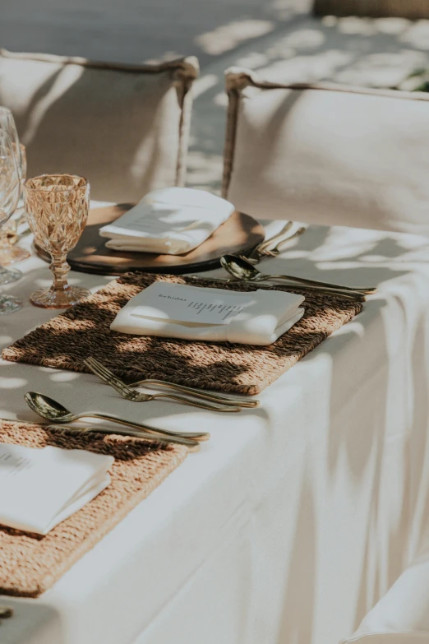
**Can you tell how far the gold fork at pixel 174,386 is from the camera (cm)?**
146.7 cm or so.

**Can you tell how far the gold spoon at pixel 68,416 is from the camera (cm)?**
140.8 cm or so.

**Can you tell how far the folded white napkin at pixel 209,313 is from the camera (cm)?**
160.8 cm or so.

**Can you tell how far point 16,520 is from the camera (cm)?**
121.6 cm or so.

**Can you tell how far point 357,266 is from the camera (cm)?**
187.5 cm or so.

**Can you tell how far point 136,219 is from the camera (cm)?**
195.8 cm or so.

